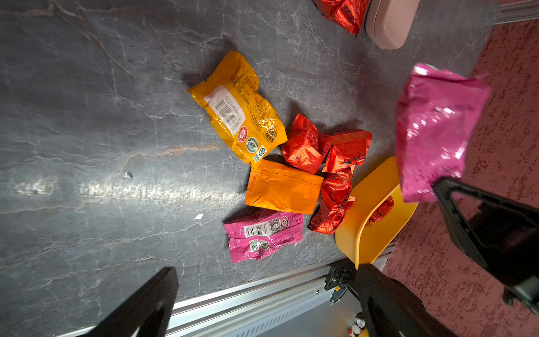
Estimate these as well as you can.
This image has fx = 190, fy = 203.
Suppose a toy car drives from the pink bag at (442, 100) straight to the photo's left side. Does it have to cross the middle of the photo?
yes
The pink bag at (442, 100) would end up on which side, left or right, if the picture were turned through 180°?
left
